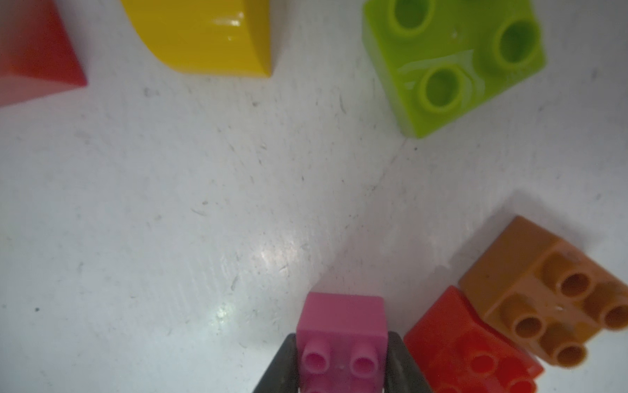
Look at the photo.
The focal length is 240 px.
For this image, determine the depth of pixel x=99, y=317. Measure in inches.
4.5
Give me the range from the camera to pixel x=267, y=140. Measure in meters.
0.082
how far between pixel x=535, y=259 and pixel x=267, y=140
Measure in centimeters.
8.9
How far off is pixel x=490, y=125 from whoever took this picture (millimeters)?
71
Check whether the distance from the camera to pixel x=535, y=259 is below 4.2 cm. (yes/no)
no
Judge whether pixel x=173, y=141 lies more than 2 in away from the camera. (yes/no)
yes
